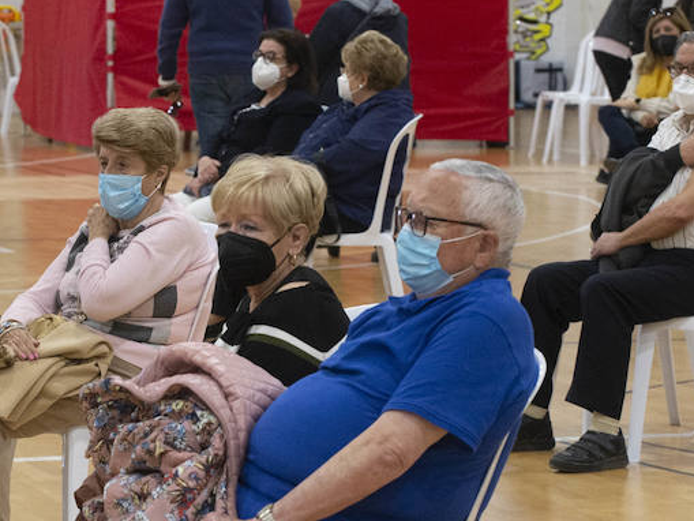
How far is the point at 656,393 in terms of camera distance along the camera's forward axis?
28.7ft

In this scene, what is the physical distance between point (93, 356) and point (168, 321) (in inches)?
7.7

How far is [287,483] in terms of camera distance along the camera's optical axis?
402 centimetres

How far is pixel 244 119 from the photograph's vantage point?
32.9 feet

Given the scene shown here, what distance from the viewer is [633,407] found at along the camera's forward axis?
7.48 metres

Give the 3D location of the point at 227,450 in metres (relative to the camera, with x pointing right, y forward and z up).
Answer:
(-0.20, 4.07, -0.32)

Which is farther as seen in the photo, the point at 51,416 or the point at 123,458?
the point at 51,416

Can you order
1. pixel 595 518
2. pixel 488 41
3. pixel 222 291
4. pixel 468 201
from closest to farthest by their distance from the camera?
pixel 468 201 < pixel 222 291 < pixel 595 518 < pixel 488 41

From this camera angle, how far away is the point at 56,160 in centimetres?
1755

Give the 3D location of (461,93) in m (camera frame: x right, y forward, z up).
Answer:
(0.86, 18.14, 1.26)

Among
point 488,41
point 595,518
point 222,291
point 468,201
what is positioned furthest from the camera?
point 488,41

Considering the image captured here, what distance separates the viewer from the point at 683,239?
24.5ft

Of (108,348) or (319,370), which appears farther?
(108,348)

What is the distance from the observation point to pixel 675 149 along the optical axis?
24.7 feet

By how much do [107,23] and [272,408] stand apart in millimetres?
13145

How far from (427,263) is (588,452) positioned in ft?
11.1

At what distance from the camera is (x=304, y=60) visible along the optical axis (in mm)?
9960

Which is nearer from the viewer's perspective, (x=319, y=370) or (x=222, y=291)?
(x=319, y=370)

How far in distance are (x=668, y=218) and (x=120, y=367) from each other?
2.41 m

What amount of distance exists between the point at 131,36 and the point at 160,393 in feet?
43.1

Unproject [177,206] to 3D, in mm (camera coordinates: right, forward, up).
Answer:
(-400, 5664, 127)

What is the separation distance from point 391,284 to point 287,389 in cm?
576

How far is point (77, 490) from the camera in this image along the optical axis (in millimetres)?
4303
